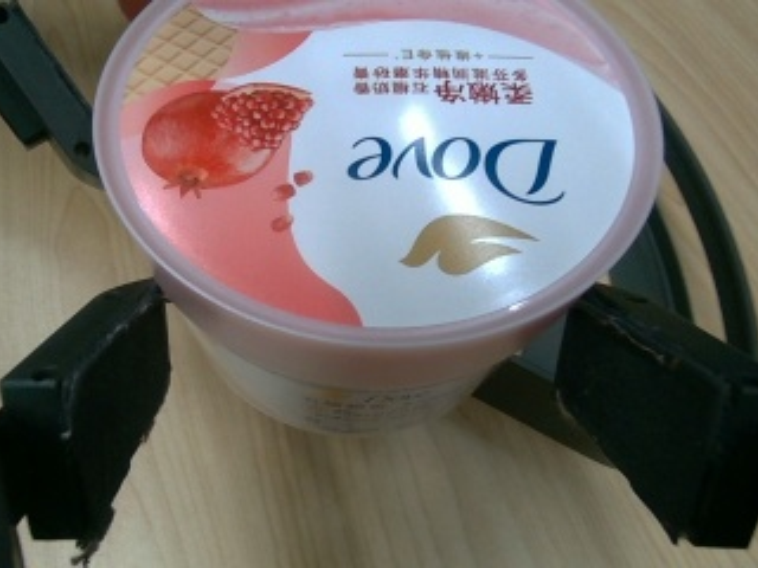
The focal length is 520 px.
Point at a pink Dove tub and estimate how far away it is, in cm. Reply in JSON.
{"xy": [380, 183], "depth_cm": 7.0}
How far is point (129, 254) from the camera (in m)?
0.219
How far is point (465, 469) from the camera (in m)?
0.192
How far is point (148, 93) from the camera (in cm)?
7.7
